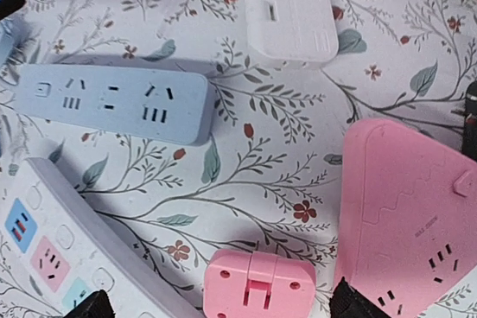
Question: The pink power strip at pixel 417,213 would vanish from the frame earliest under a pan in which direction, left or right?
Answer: left

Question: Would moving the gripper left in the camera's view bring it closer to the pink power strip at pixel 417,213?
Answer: no

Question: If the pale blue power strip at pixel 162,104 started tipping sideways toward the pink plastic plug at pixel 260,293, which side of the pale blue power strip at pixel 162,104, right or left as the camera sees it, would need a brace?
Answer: right

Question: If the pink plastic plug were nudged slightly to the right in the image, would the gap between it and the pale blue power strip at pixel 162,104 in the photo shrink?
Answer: no

